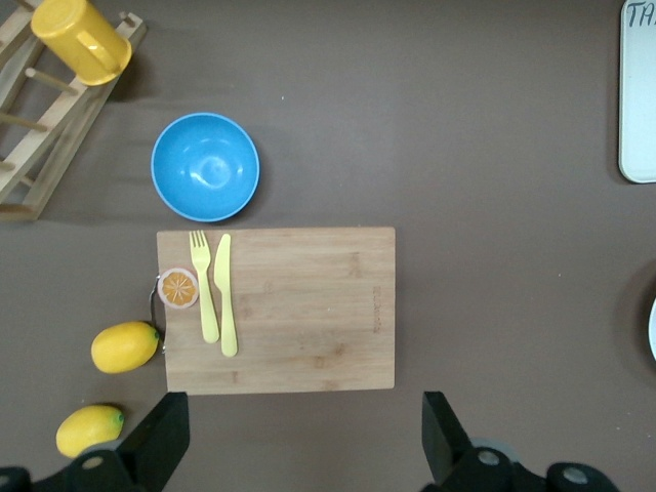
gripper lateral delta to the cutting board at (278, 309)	Left by 2.6 in
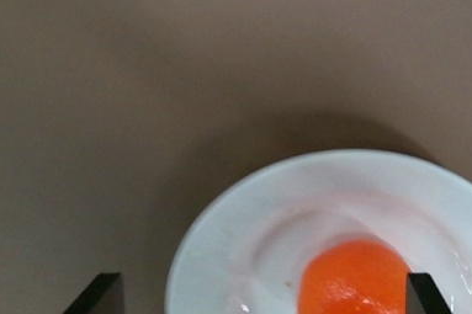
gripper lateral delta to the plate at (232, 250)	Left by 1.2 in
